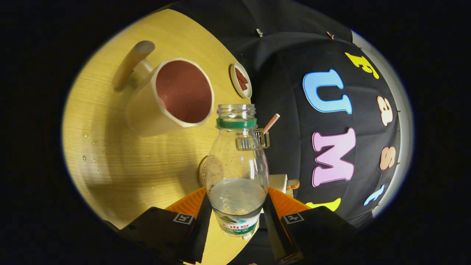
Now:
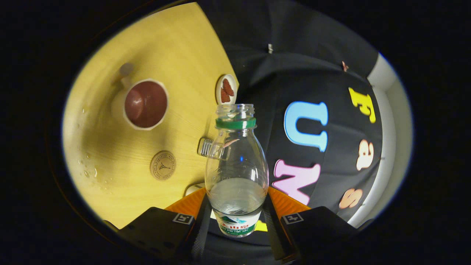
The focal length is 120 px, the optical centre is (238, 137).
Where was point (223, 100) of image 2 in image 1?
[242, 88]
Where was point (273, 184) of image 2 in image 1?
[316, 159]
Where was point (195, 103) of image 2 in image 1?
[220, 97]
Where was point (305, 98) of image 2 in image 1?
[314, 69]
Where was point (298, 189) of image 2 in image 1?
[341, 158]
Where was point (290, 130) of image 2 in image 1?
[314, 101]
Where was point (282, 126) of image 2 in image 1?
[305, 98]
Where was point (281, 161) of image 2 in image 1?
[316, 133]
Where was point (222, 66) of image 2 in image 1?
[227, 57]
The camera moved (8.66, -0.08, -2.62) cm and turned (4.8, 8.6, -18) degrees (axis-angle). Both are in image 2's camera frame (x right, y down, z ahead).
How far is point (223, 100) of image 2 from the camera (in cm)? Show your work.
Match in image 1: (242, 88)
Lens distortion: too large to triangulate
Depth: about 55.2 cm
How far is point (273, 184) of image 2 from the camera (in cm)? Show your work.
Match in image 1: (316, 159)
Lens distortion: too large to triangulate
Depth: about 60.1 cm
